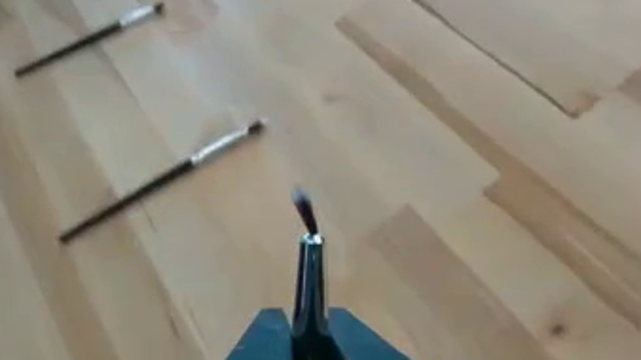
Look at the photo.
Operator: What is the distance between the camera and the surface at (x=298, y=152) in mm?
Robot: 367 millimetres
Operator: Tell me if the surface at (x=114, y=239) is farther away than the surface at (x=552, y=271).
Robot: yes
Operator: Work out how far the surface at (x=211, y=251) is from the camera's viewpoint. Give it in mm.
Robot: 351 millimetres
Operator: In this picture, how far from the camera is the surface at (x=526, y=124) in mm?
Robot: 330 millimetres
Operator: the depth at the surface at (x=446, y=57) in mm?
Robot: 366 millimetres
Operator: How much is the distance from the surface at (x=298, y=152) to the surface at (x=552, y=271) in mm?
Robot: 153 millimetres
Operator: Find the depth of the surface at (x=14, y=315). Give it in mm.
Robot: 374 millimetres
